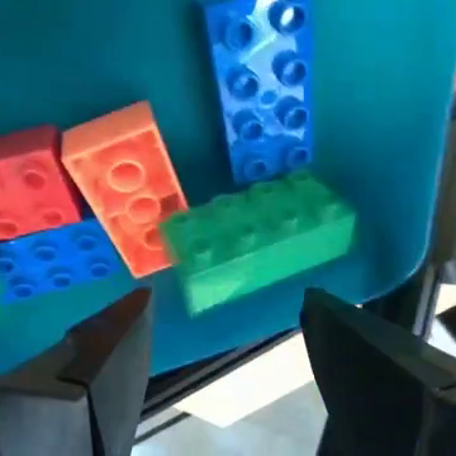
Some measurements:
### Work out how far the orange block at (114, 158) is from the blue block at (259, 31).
approximately 5.8 cm

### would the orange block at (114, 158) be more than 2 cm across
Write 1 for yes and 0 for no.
1

